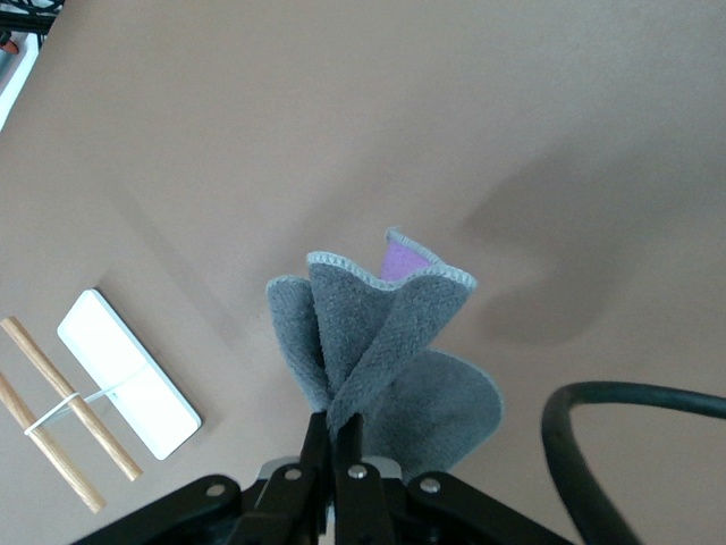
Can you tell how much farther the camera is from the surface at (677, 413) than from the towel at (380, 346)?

0.199m

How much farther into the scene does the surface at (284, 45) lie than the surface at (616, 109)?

0.079m

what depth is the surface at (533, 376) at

0.415m

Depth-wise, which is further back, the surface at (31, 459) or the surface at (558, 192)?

The surface at (31, 459)

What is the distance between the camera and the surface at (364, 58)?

0.405m

